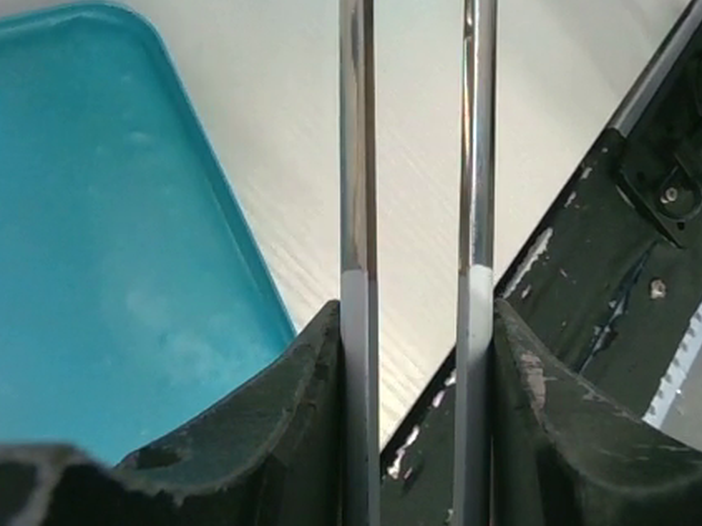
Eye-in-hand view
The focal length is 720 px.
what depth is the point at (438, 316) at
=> 33.8 centimetres
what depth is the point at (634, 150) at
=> 38.6 centimetres
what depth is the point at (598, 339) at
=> 37.3 centimetres
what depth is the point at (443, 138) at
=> 34.5 centimetres
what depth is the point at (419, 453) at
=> 32.8 centimetres
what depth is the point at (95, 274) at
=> 27.5 centimetres
